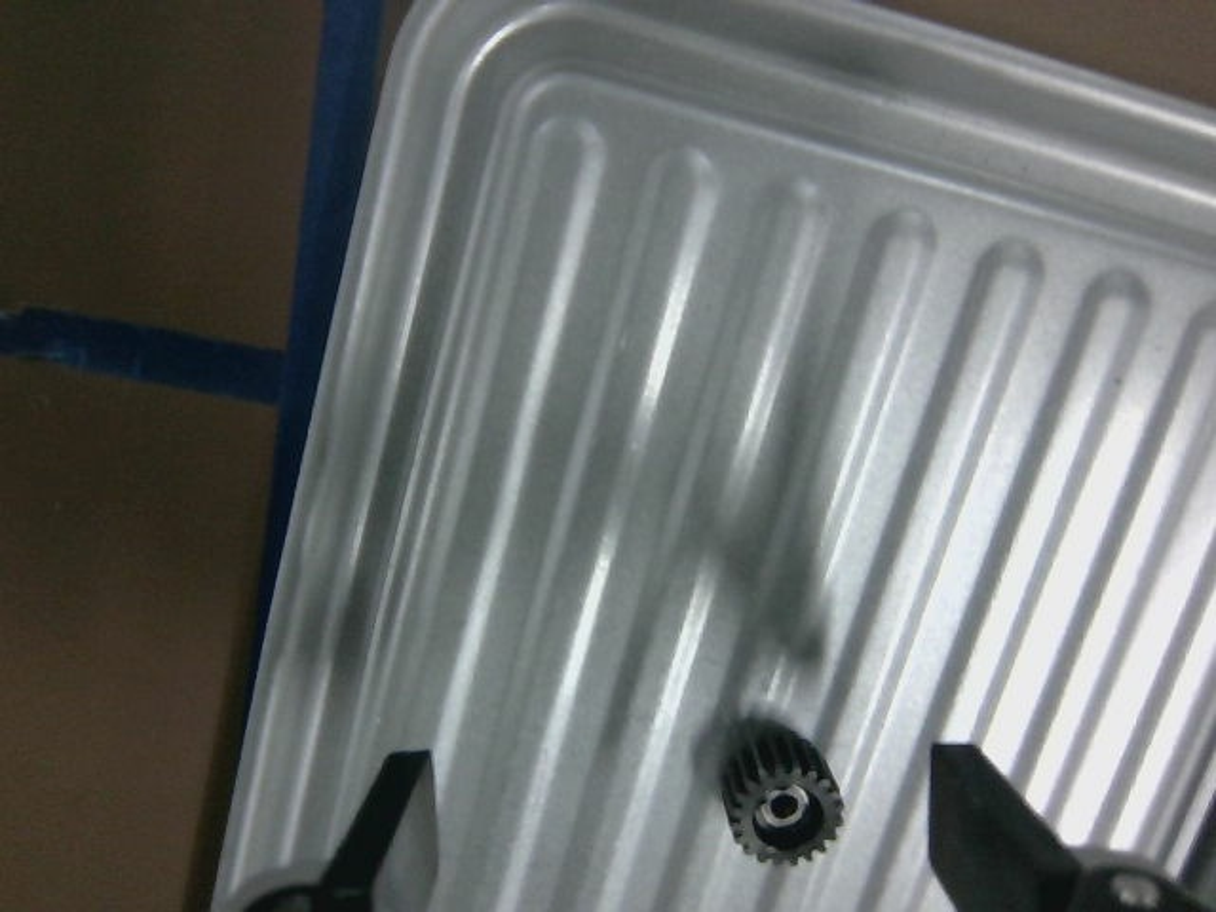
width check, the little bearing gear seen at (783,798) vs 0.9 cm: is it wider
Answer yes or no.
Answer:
Yes
